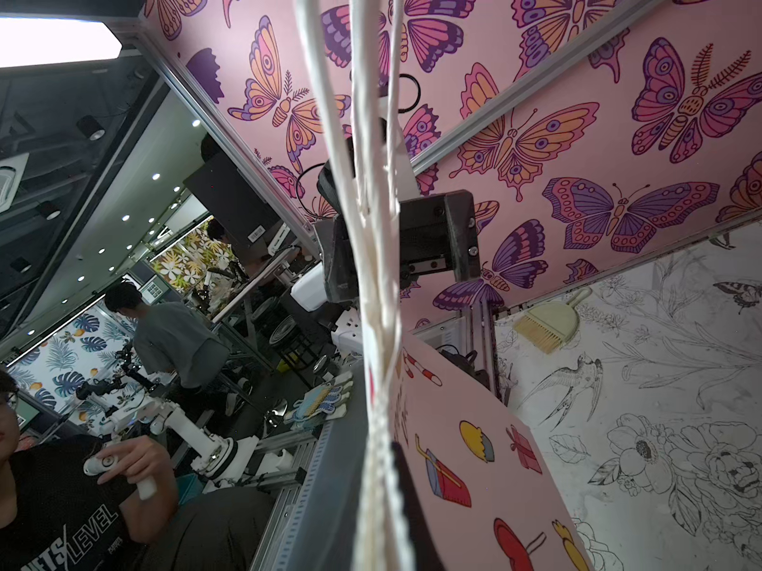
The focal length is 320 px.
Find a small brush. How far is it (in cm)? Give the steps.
Location: (548, 326)
Edges: (532, 343), (583, 288)
Apparent size = √((583 − 532)² + (343 − 288)²) = 75 px
Physical size ≈ 15.3 cm
Depth = focal length × physical size ÷ apparent size = 320 × 15.3 ÷ 75 = 65.3 cm
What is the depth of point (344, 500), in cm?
67.6
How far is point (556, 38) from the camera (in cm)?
52.9
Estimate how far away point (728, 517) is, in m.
0.340
